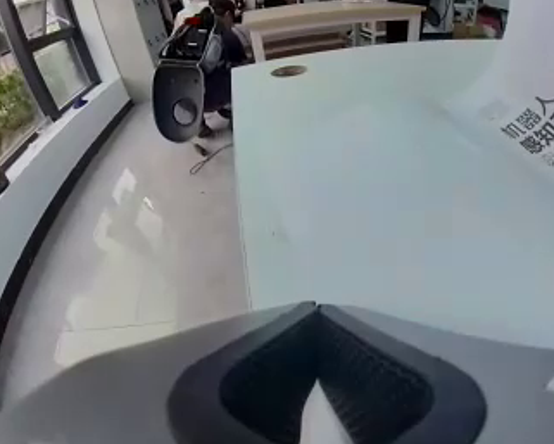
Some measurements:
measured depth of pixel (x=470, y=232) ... 12.3 centimetres
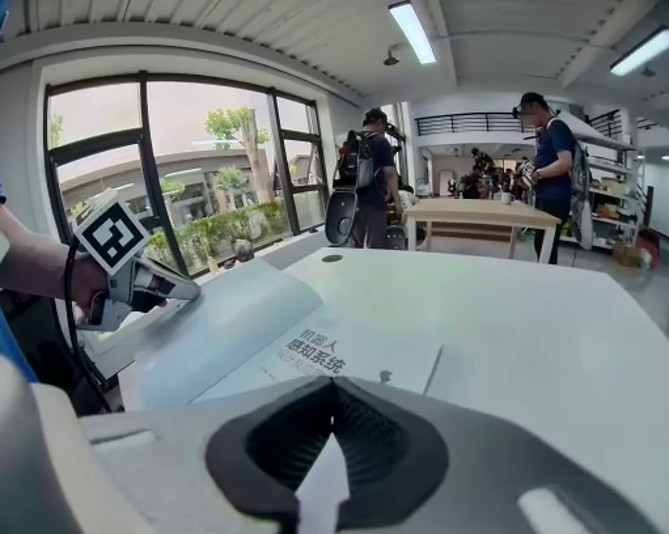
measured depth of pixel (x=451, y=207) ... 126.6 centimetres
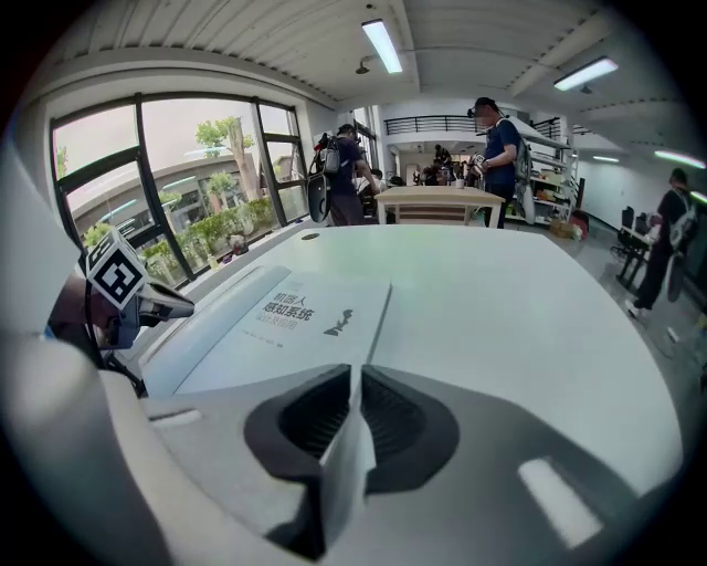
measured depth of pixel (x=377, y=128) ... 522.3 centimetres
